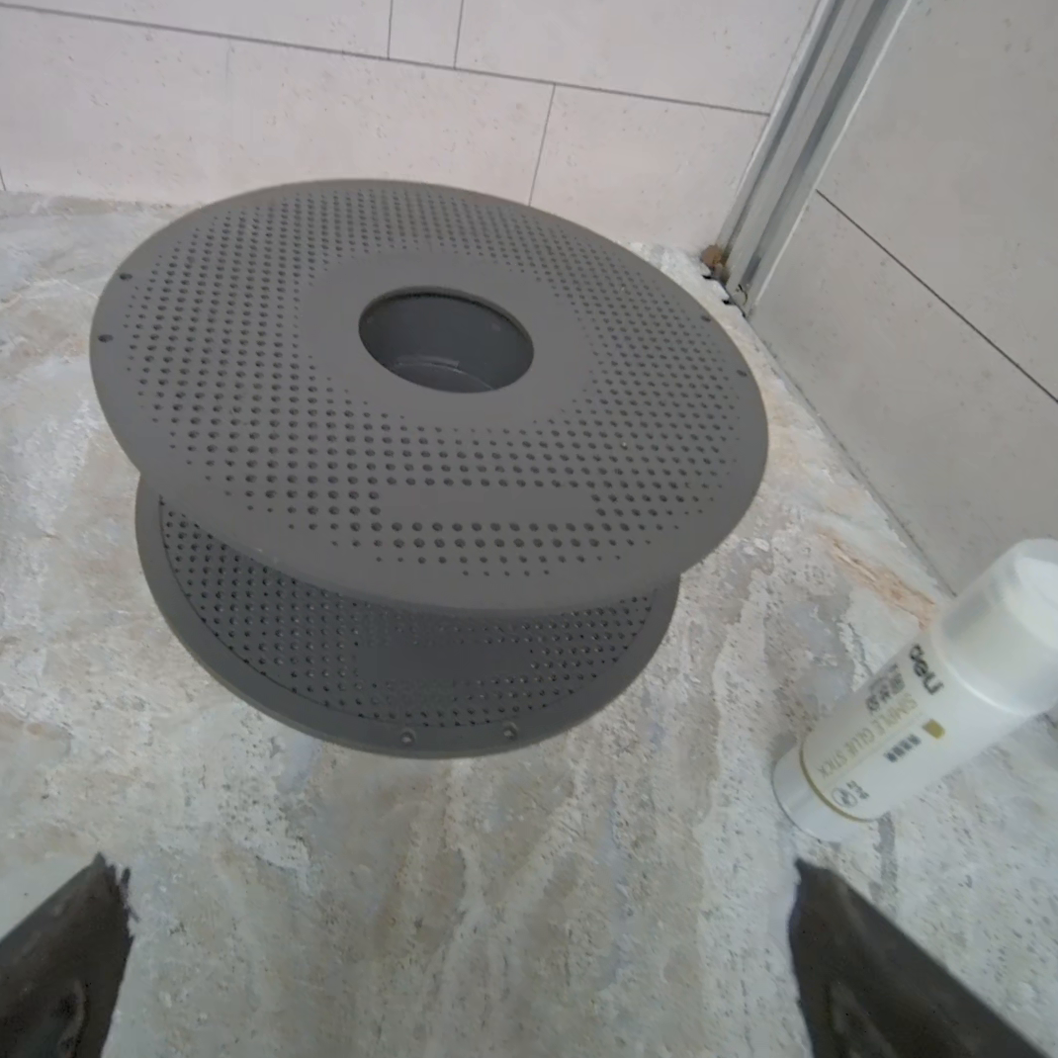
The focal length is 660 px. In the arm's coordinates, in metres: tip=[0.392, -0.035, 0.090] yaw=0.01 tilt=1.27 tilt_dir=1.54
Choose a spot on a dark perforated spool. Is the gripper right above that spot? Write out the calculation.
Dark perforated spool: at (448, 425)
Where the gripper would land: (395, 1038)
Gap right in the image ≈ 0.002 m
Gap up in the image ≈ 0.114 m
Image right, in the arm's axes = (cos(yaw), sin(yaw)) = (cos(0.01), sin(0.01)) = (1.000, 0.010)
Image up, in the arm's axes = (-sin(yaw), cos(yaw)) = (-0.010, 1.000)
Move = gap right × image right + gap up × image up = 0.002 × (1.000, 0.010) + 0.114 × (-0.010, 1.000) = (0.001, 0.114) m
Target = tip + move = (0.392, -0.035) + (0.001, 0.114) = (0.393, 0.079) m
Length of the move = √(0.001² + 0.114²) = 0.114 m
Lined up (within 0.02 m)? 0.114 ≥ 0.02, so no
